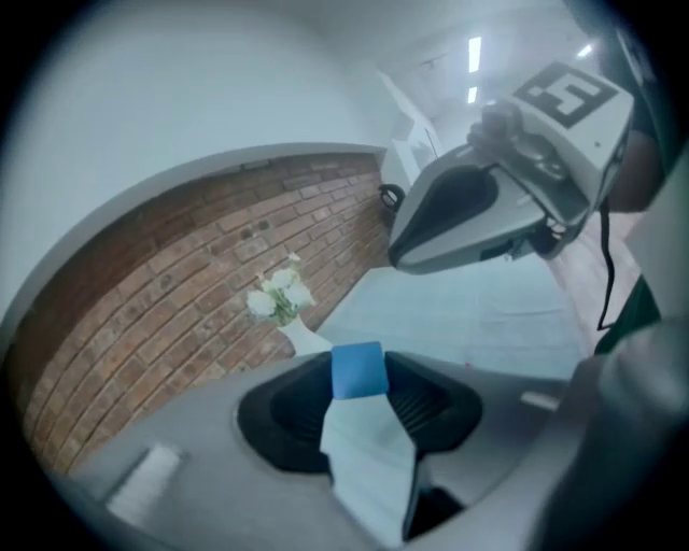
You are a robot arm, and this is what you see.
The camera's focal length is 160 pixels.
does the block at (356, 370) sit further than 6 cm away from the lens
yep
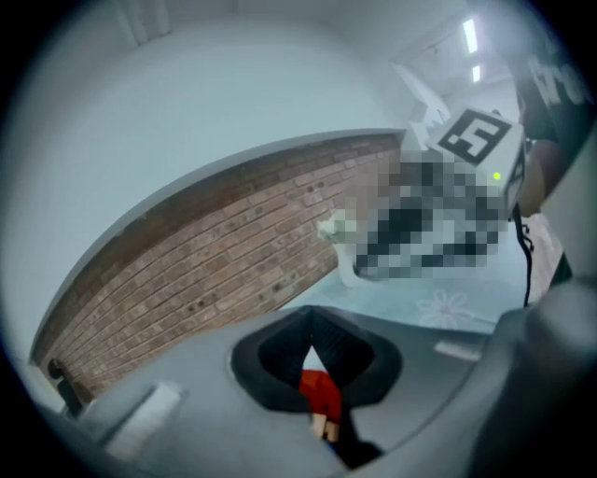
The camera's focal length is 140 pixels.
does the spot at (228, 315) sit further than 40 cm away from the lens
yep
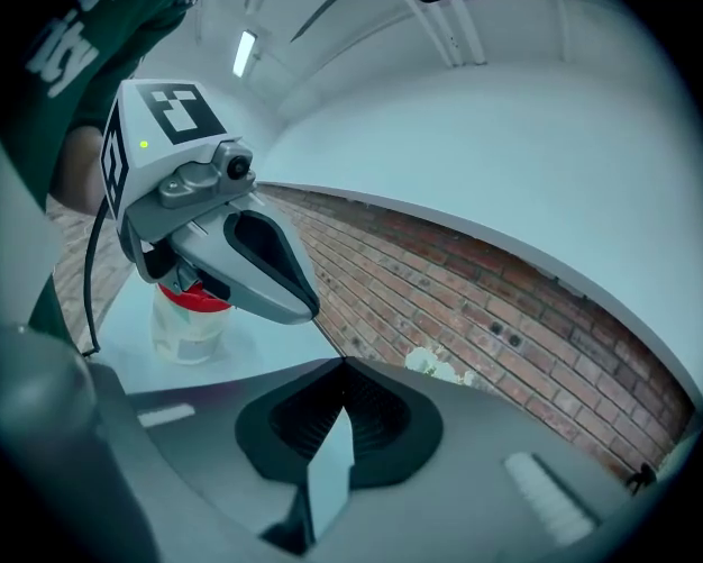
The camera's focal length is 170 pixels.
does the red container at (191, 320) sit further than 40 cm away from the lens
nope
